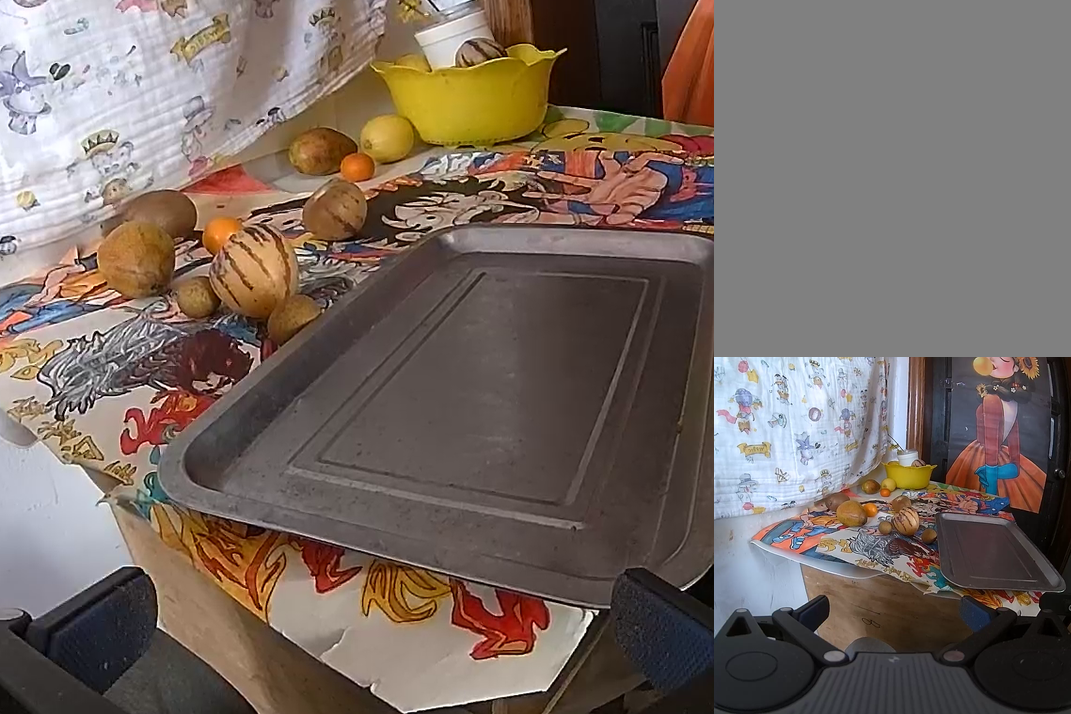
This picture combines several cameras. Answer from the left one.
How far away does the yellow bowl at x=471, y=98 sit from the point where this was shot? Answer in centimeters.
The depth is 69.4 cm.
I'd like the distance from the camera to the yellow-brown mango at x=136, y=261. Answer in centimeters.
Maybe 44.6 cm.
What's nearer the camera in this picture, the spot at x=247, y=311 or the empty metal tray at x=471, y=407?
The empty metal tray at x=471, y=407 is in front.
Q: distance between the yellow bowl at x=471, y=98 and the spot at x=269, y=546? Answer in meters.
That's roughly 0.589 m.
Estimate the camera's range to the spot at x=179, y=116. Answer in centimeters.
Its depth is about 59.3 cm.
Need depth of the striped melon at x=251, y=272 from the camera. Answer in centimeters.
Depth: 39.0 cm.
